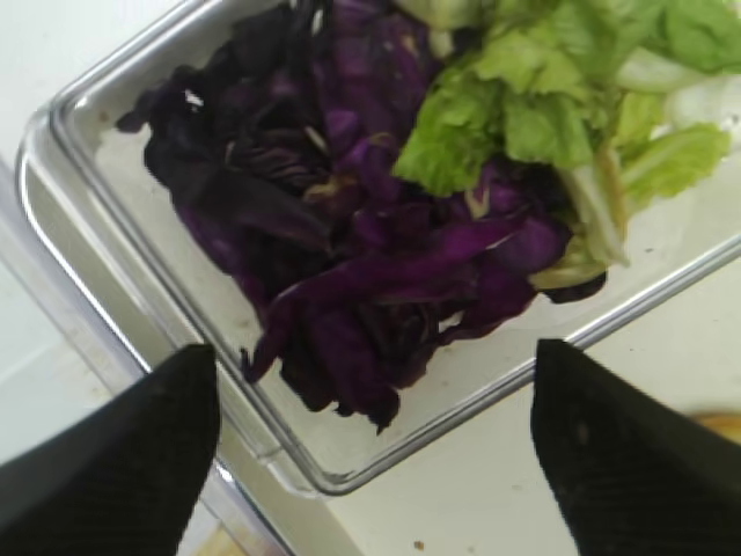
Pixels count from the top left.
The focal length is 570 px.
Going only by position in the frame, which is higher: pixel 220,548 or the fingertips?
the fingertips
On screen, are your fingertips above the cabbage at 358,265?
no
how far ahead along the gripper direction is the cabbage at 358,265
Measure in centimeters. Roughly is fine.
5
